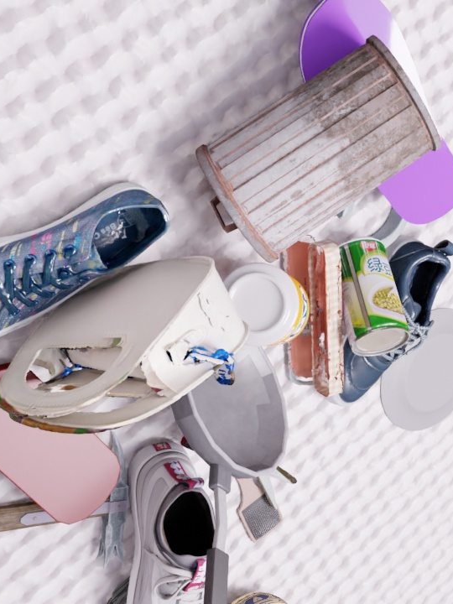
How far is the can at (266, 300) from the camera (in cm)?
77.9
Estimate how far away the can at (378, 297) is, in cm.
86.2
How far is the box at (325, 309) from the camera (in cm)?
86.6
